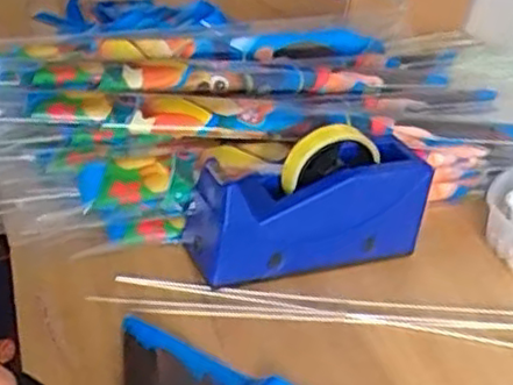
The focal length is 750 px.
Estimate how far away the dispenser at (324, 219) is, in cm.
64.7
